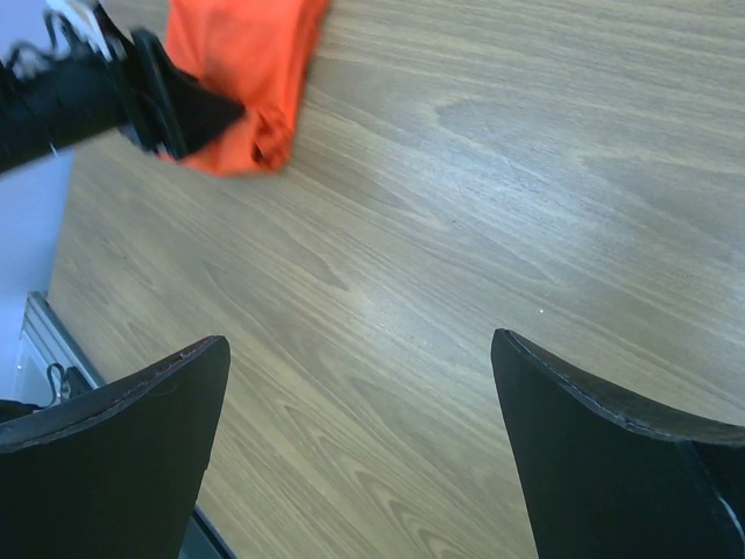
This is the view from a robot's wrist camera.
1. You're trying to reach the orange cloth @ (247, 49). Move left or right?
left
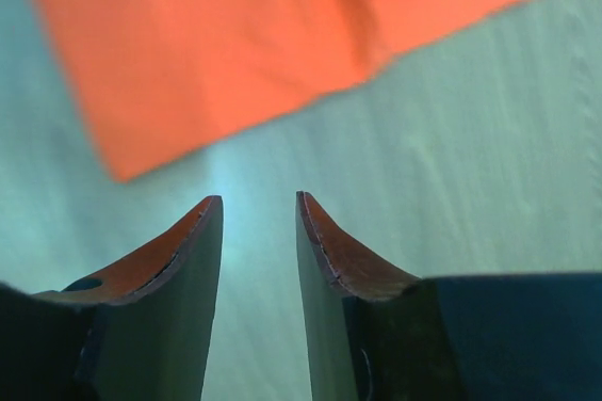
2. You're trying to reach the orange cloth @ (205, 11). Move left or right?
left
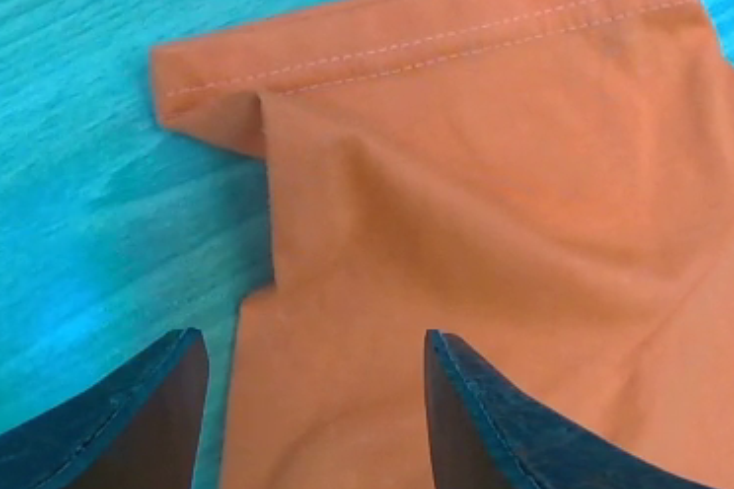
3. You're trying to reach the orange cloth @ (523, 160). Move left or right?
right
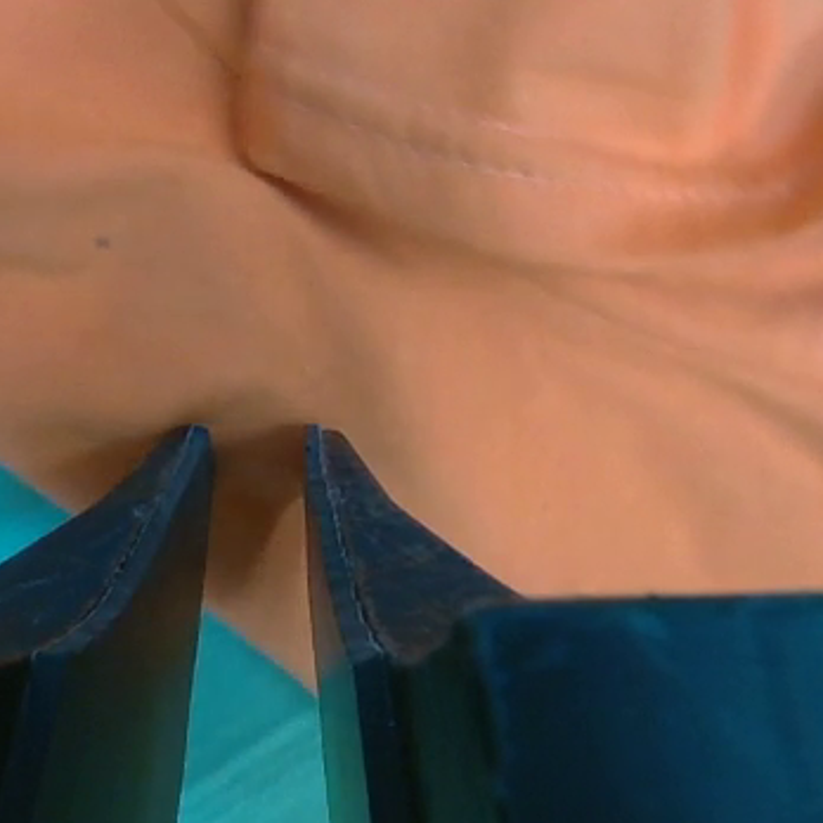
4. You're trying to reach the orange cloth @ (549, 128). Move left or right?
right
